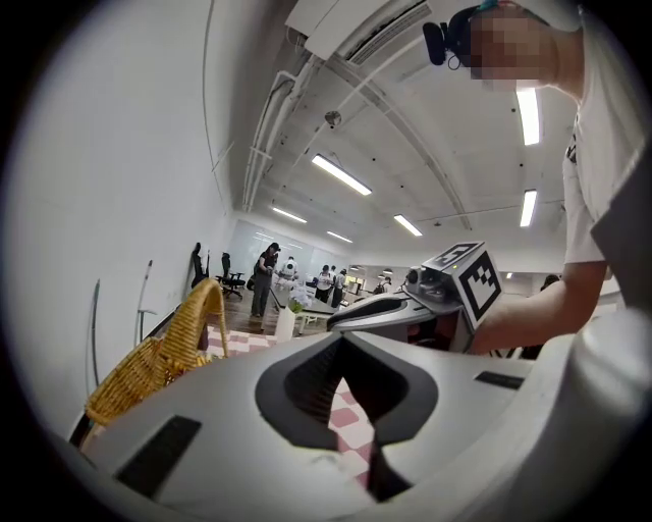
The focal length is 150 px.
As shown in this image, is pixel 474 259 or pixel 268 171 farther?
pixel 268 171

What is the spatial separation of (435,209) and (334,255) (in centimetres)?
375.0

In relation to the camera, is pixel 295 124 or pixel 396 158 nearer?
pixel 295 124

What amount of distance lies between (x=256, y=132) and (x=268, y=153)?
0.396 meters

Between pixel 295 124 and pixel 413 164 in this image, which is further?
pixel 413 164

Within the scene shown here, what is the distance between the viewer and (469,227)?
3.535 m

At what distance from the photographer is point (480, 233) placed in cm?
335.3

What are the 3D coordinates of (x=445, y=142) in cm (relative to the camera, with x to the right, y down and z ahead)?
(160.9, -170.6, 169.1)

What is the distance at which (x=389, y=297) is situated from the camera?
189 millimetres

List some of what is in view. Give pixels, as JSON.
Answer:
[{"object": "basket", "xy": [154, 368]}]

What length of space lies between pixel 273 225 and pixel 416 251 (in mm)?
4778

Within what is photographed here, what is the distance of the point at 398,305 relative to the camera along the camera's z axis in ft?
0.587

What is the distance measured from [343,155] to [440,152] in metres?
1.773

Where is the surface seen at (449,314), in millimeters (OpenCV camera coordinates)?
(103, 53, 119)

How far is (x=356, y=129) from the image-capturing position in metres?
2.098

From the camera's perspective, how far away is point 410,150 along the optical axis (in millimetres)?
2177

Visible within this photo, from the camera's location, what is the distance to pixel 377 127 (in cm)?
195.1

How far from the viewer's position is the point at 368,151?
2513 mm
